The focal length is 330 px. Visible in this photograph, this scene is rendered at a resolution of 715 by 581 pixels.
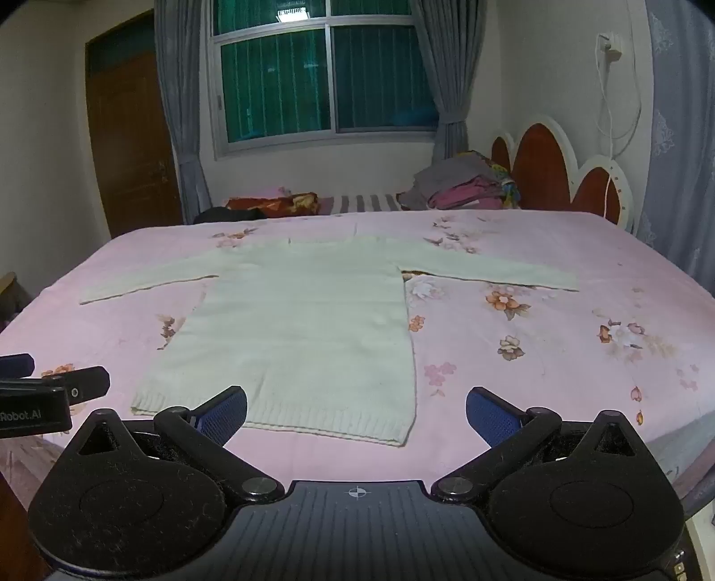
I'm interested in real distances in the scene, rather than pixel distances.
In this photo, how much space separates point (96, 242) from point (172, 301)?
8.407 ft

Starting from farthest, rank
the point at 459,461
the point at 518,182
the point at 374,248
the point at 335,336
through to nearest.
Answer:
1. the point at 518,182
2. the point at 374,248
3. the point at 335,336
4. the point at 459,461

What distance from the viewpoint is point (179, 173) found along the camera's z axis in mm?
1968

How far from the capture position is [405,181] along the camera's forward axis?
7.182ft

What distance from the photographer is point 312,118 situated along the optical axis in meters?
1.995

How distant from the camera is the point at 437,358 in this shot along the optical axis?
0.418 m

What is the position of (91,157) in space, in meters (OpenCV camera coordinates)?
(-2.198, -1.272, 1.875)

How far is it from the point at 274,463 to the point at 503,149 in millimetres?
2179

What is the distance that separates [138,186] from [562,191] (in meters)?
2.813

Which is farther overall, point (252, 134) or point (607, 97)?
point (252, 134)

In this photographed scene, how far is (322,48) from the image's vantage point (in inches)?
67.91

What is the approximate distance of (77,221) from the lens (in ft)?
6.335

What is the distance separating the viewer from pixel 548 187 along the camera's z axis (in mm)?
1391

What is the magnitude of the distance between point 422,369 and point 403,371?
25 millimetres

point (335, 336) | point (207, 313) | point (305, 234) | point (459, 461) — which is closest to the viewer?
point (459, 461)

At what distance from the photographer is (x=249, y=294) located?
57.2 cm

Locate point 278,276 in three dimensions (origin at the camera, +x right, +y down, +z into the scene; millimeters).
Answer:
(-152, -66, 622)

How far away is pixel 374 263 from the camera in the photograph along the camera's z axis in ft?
2.137

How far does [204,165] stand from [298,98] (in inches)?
32.18

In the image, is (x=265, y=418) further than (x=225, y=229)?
No

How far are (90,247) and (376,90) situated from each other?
258.8 cm

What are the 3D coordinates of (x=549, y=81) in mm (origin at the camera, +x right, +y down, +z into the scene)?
(1005, -1202, 1221)

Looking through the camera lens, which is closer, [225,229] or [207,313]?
[207,313]
